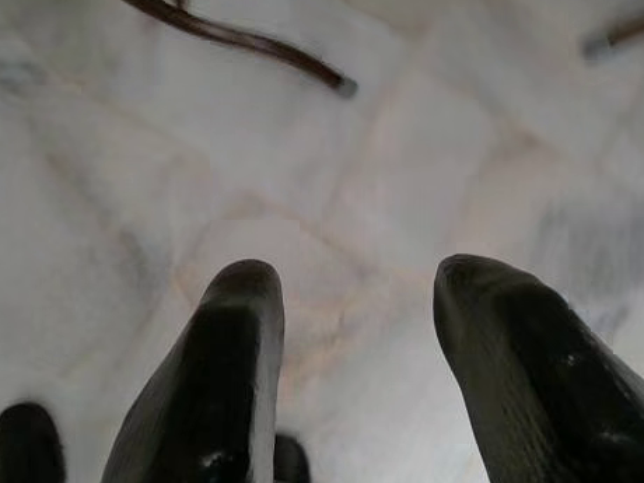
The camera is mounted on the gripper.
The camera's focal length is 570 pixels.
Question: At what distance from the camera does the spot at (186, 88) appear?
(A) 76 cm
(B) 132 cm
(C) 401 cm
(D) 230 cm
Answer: A

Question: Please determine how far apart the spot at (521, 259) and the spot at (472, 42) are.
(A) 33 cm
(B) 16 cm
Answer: A

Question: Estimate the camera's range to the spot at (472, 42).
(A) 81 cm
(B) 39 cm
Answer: A

